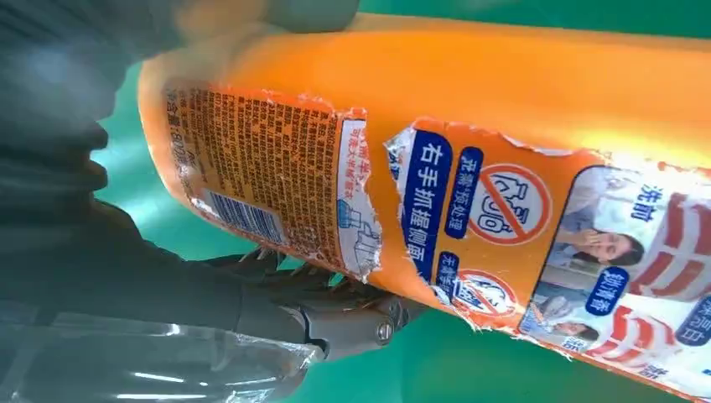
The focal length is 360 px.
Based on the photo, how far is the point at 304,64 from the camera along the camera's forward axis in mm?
87
